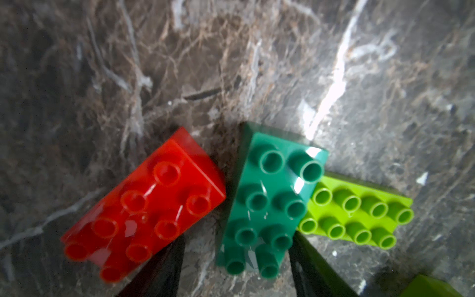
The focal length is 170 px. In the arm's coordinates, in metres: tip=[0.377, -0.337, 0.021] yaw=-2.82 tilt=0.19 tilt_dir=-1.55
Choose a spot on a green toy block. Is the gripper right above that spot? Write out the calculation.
Green toy block: at (355, 211)
Spot straight below the gripper: (233, 238)
Error right in the picture ≈ 0.064 m
Error up in the picture ≈ 0.019 m
Picture right, in the arm's axes = (cos(yaw), sin(yaw)) = (cos(-2.82), sin(-2.82)) = (-0.949, -0.316)
Picture up, in the arm's axes = (-sin(yaw), cos(yaw)) = (0.316, -0.949)
Move = error right × picture right + error up × picture up = 0.064 × (-0.949, -0.316) + 0.019 × (0.316, -0.949) = (-0.055, -0.038) m
Goal = tip + move = (0.377, -0.337) + (-0.055, -0.038) = (0.322, -0.375) m
Length of the move = √((-0.055)² + (-0.038)²) = 0.067 m
Lined up (within 0.02 m)? 0.067 ≥ 0.02, so no
